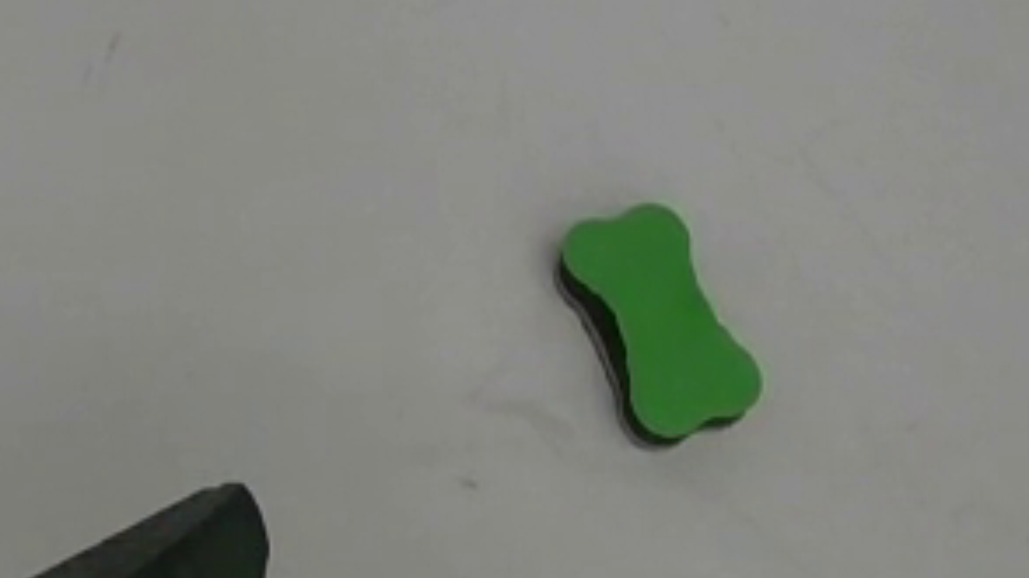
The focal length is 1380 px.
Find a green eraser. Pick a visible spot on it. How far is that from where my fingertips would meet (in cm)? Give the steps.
Where the fingertips would meet: pixel (654, 516), depth ≈ 14.9 cm
Green eraser: pixel (663, 327), depth ≈ 40.9 cm
Ahead = object depth - fingertip depth = 40.9 - 14.9 = 26.0 cm
Right of the fingertips ≈ 0.0 cm
Down from the fingertips ≈ -2.6 cm
Straight-line distance = sqrt(ahead^2 + right^2 + down^2) = sqrt(26.0^2 + 0.0^2 + (-2.6)^2) = 26.1 cm
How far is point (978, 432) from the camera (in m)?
0.431
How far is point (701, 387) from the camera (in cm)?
40.4
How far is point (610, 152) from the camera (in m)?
0.447
